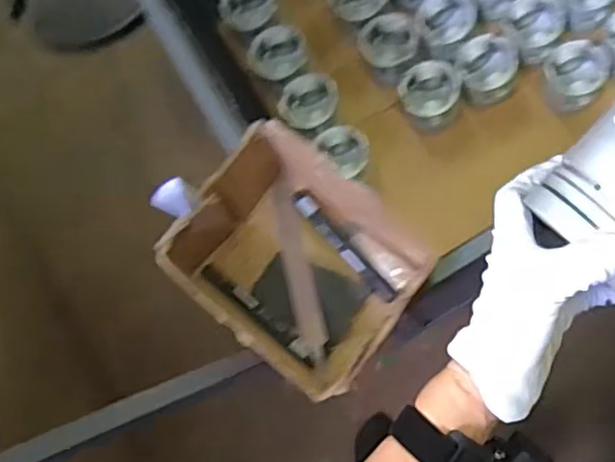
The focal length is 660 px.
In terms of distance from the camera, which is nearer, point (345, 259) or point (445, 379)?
point (445, 379)

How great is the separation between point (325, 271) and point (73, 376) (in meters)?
1.000

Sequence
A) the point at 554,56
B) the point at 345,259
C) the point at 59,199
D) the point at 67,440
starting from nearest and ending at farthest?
1. the point at 67,440
2. the point at 345,259
3. the point at 554,56
4. the point at 59,199

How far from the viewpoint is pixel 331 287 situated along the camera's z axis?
632 millimetres

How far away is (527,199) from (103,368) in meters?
1.262

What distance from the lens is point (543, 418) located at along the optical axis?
1108mm

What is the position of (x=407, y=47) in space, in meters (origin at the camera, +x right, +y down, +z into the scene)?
(0.166, -0.293, 1.102)

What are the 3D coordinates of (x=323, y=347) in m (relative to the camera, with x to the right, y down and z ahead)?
(0.015, 0.101, 0.572)

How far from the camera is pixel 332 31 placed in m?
1.280

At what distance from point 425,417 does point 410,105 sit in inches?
31.57

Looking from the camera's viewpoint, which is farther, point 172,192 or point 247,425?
point 247,425

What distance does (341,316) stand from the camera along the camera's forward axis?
62.3 cm

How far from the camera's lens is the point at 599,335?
1101 mm

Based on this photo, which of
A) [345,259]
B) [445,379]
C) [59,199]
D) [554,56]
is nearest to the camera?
[445,379]

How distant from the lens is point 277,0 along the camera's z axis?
4.047 feet

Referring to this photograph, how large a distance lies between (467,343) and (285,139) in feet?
1.026

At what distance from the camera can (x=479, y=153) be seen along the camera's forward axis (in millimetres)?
1109

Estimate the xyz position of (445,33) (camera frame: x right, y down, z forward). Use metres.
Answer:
(0.228, -0.318, 1.108)

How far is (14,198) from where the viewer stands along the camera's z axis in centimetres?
148.1

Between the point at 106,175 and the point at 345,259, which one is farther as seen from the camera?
the point at 106,175

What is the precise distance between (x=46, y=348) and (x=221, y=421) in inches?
16.56

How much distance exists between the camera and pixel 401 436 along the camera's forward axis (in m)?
0.360

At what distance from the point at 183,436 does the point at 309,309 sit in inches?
30.36
